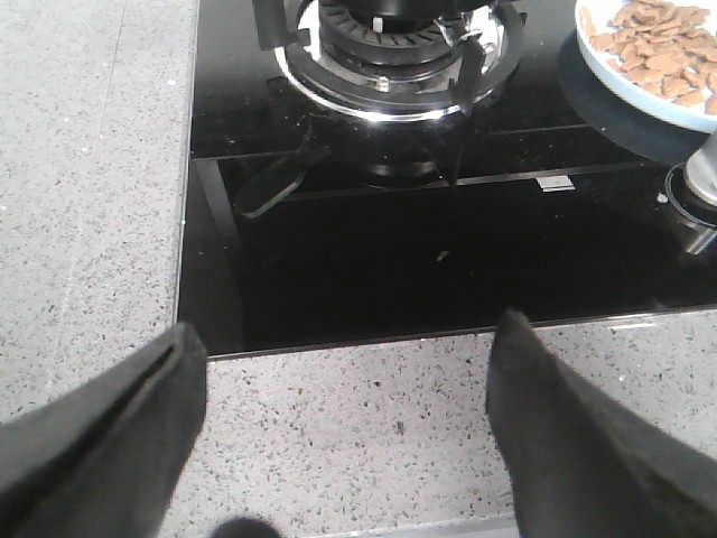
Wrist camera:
Input: what is distance of the spot at column 204, row 490 to the camera
(in inches)
Output: 10 inches
Input: Guess how far the spot at column 645, row 156 is from the lens. (in inches)
Output: 14 inches
Input: Which one's nearer, the spot at column 40, row 475 or the spot at column 238, row 170?
Output: The spot at column 40, row 475
